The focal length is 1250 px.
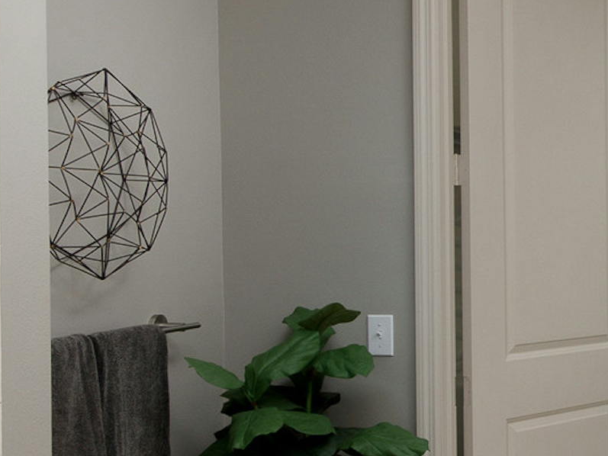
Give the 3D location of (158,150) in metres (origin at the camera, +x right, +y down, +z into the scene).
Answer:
(-0.27, -0.16, 2.92)

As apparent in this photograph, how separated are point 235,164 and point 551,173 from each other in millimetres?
766

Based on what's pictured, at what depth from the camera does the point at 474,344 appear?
10.1ft

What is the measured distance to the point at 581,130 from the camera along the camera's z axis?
11.1 feet

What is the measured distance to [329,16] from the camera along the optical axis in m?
3.19

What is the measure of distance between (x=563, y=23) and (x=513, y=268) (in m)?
0.69

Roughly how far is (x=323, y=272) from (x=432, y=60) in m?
0.57

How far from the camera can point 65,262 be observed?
8.58 ft

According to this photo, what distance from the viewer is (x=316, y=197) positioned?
125 inches

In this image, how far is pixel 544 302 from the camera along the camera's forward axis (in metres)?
3.25

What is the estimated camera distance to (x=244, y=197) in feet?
10.7

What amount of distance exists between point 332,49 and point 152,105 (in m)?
0.47

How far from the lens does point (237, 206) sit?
3.25m

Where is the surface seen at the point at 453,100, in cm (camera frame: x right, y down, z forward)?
(36, -31, 311)

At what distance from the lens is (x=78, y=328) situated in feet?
8.64

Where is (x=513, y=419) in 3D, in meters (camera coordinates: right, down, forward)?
(0.52, 0.48, 3.18)
